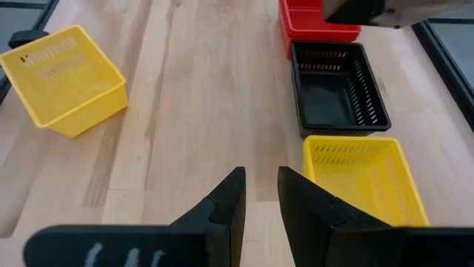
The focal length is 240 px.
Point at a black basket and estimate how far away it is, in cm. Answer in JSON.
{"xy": [338, 99], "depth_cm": 37.9}
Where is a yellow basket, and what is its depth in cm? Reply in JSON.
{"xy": [68, 81], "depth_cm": 37.2}
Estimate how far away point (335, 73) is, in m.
0.404
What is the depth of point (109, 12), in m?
0.463
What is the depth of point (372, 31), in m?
0.471
